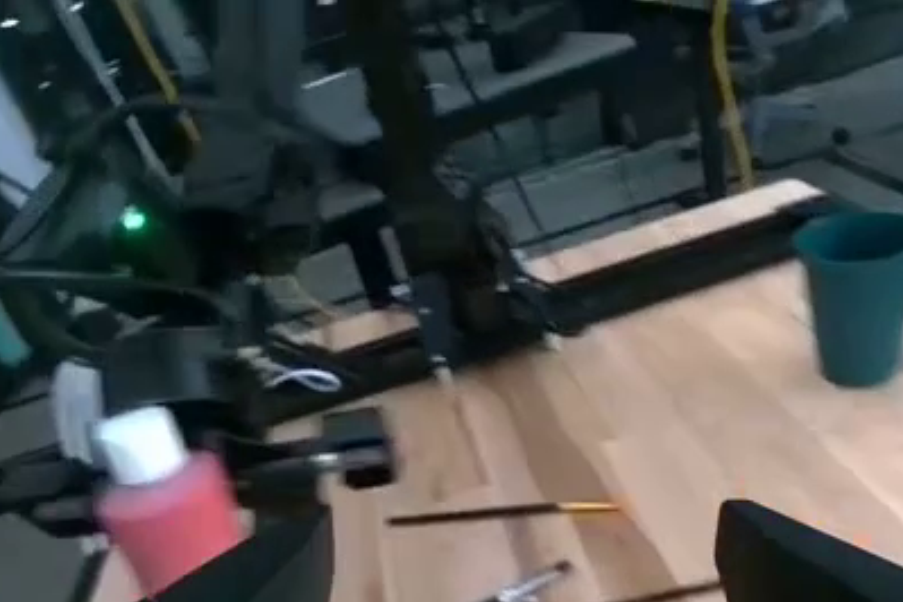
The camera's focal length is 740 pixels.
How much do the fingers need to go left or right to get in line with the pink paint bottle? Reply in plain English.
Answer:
The TCP must translate sideways to align with the pink paint bottle, by 13.3 centimetres to the left.
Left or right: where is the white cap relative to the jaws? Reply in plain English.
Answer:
From the hand's current position, the white cap is to the left.
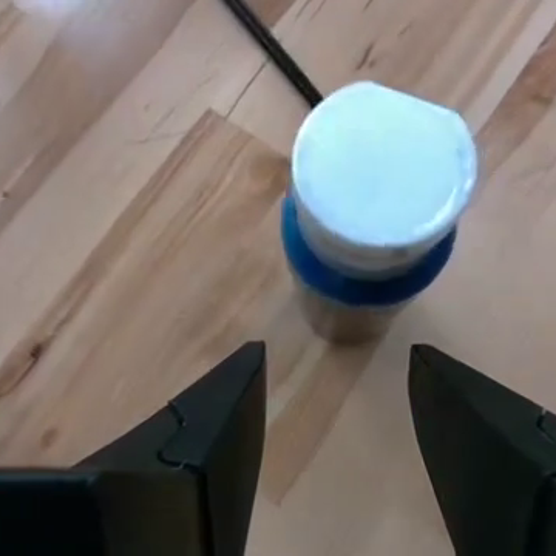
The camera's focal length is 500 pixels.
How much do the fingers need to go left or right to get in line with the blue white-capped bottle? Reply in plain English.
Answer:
The TCP must translate sideways to align with the blue white-capped bottle, by 0.5 centimetres to the right.
